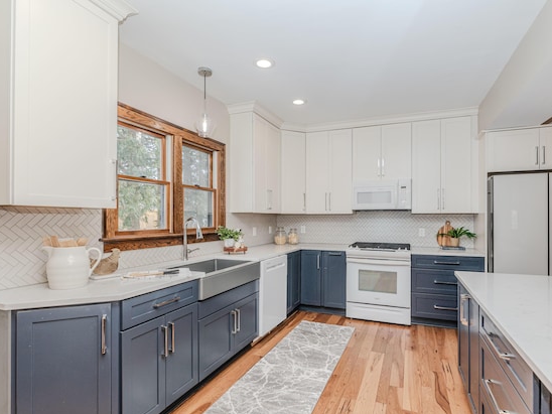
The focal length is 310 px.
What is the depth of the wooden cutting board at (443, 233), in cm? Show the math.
Edge pixels: (446, 220), (443, 246)
True size ≈ 33.5 cm
Size in the image = √((446 − 443)² + (246 − 220)²) = 26 px
Distance = focal length × true size / size in the image = 310 × 33.5 / 26 = 399.4 cm
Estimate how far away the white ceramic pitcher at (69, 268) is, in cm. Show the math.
Edge pixels: (46, 263), (99, 263)
True size ≈ 28.7 cm
Size in the image = 99 − 46 = 53 px
Distance = focal length × true size / size in the image = 310 × 28.7 / 53 = 167.9 cm
